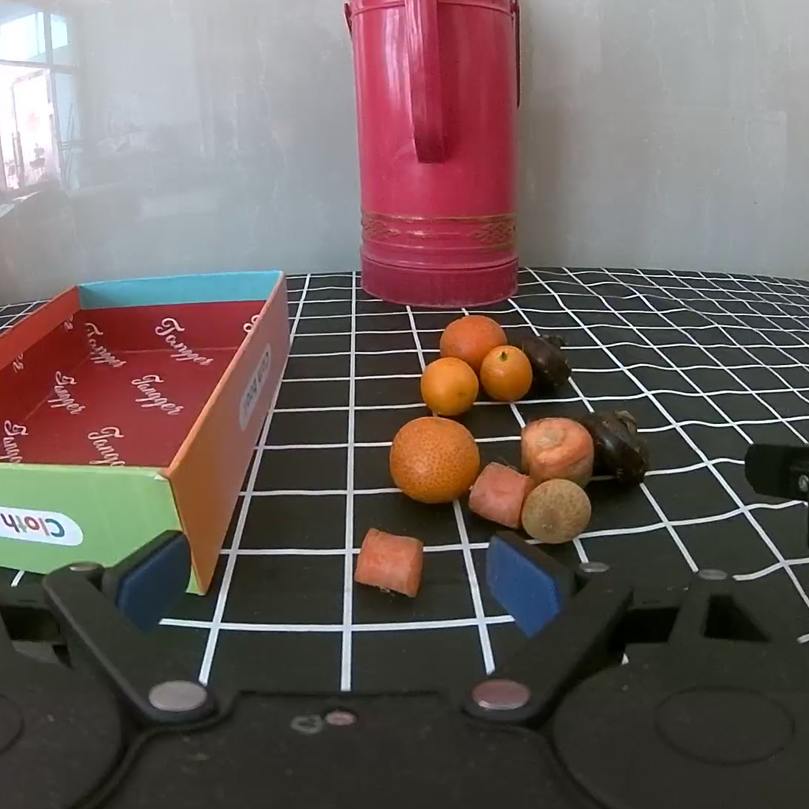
Prompt: If the box at (103, 425) gets towed away from the middle of the image, which side goes first, left or right?
Response: left

Prompt: The box at (103, 425) would linger in the frame longest under a pan in which direction, left or right?
Response: left

